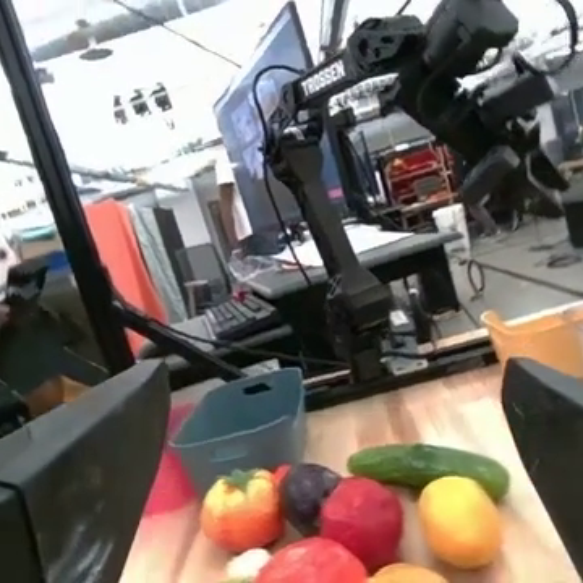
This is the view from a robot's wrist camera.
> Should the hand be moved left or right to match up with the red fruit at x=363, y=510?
The answer is right.
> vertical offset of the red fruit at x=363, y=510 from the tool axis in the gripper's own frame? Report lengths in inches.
Shift 9.6 inches down.
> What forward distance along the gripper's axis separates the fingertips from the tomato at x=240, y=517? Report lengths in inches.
10.7 inches or so.
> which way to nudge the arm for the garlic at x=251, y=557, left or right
Easy: left.
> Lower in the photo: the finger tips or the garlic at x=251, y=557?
In the photo, the garlic at x=251, y=557 appears lower than the finger tips.
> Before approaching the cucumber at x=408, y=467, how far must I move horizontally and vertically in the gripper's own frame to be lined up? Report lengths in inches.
Go 4.1 inches right and 10.7 inches down.
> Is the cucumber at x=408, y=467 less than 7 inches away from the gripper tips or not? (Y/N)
N
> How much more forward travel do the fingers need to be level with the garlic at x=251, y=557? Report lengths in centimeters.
Close to 22.7 centimeters.
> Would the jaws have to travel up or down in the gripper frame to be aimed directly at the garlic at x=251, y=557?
It's down.
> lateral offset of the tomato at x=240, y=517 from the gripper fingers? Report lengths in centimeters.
Should be 5.3 centimeters left.
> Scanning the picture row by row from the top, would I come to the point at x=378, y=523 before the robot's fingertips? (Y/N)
N.
